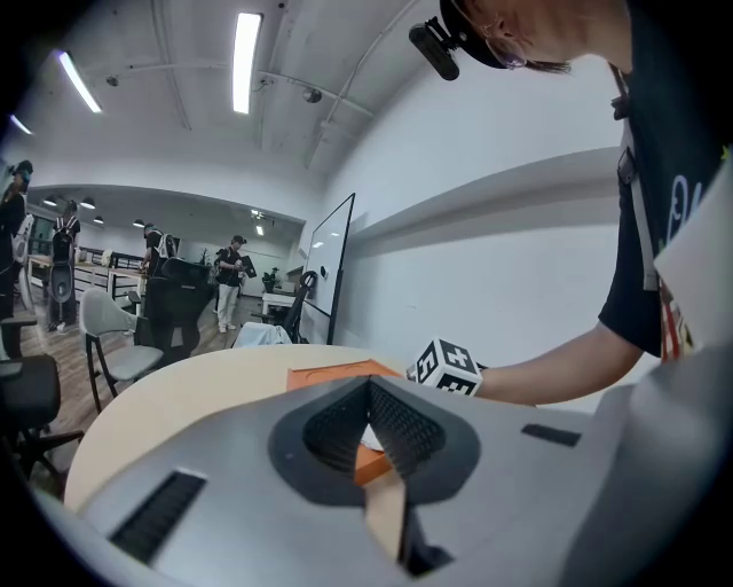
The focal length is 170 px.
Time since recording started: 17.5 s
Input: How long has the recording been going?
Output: 17.5 seconds
Input: Could you check if the box seen at (343, 373) is closer to the camera than 0.51 m? True or false?
Output: True
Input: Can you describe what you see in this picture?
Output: I see a round light wooden table with an orange box on it, a person at the right beside a cube with black-and-white markers, and several people and chairs in a white-walled room behind.
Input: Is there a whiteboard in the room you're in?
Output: Yes, there is.
